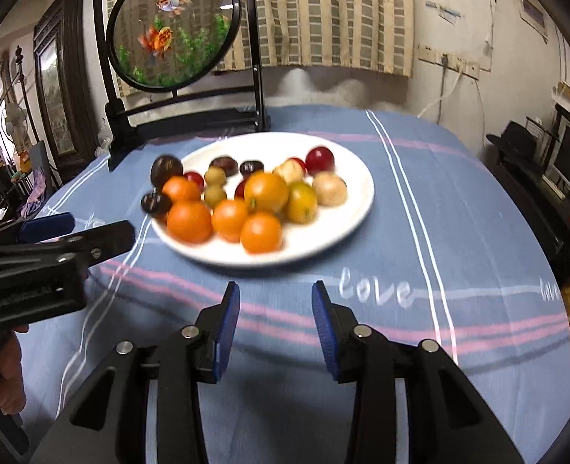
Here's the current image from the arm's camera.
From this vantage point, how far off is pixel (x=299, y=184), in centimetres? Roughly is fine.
22

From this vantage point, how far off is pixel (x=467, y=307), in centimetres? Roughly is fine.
15

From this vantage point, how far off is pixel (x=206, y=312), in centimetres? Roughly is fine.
9

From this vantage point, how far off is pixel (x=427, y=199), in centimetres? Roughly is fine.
24

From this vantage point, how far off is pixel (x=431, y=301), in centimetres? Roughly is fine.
16

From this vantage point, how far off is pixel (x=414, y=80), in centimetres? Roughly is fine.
73

